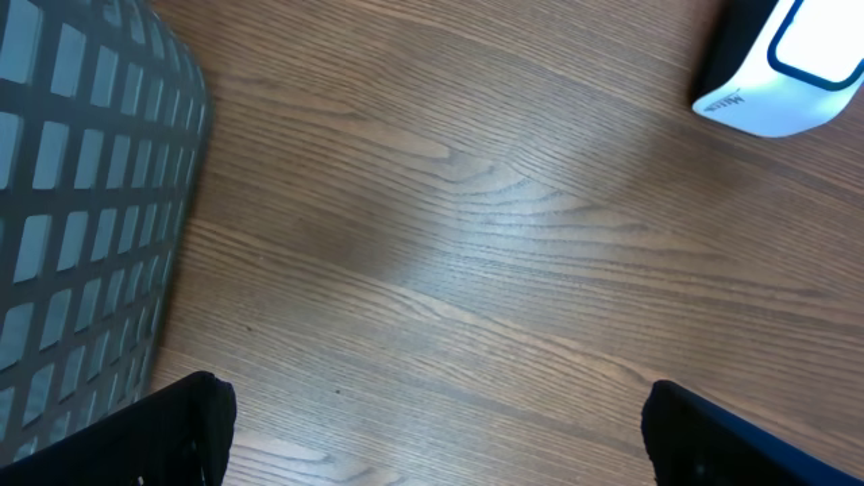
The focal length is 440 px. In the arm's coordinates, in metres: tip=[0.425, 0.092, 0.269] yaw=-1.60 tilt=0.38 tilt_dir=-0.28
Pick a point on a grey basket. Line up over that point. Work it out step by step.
Grey basket: at (105, 100)
Going straight down, the gripper lands at: (400, 254)
Error right in the image ~ -0.131 m
Error up in the image ~ 0.085 m
Image right, in the arm's axes = (cos(yaw), sin(yaw)) = (cos(-1.60), sin(-1.60)) = (-0.029, -1.000)
Image up, in the arm's axes = (-sin(yaw), cos(yaw)) = (1.000, -0.029)
Move = error right * image right + error up * image up = -0.131 * (-0.029, -1.000) + 0.085 * (1.000, -0.029) = (0.089, 0.129) m
Goal = tip + move = (0.425, 0.092) + (0.089, 0.129) = (0.514, 0.221) m
Distance to move = sqrt(0.089**2 + 0.129**2) = 0.157 m
Already lined up (within 0.02 m)? 0.157 >= 0.02, so no
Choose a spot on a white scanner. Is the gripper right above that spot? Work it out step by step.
White scanner: at (778, 81)
Going straight down, the gripper lands at: (400, 254)
Error right in the image ~ 0.268 m
Error up in the image ~ 0.134 m
Image right, in the arm's axes = (cos(yaw), sin(yaw)) = (cos(-1.60), sin(-1.60)) = (-0.029, -1.000)
Image up, in the arm's axes = (-sin(yaw), cos(yaw)) = (1.000, -0.029)
Move = error right * image right + error up * image up = 0.268 * (-0.029, -1.000) + 0.134 * (1.000, -0.029) = (0.126, -0.272) m
Goal = tip + move = (0.425, 0.092) + (0.126, -0.272) = (0.551, -0.180) m
Distance to move = sqrt(0.126**2 + (-0.272)**2) = 0.300 m
Lined up (within 0.02 m)? 0.300 >= 0.02, so no
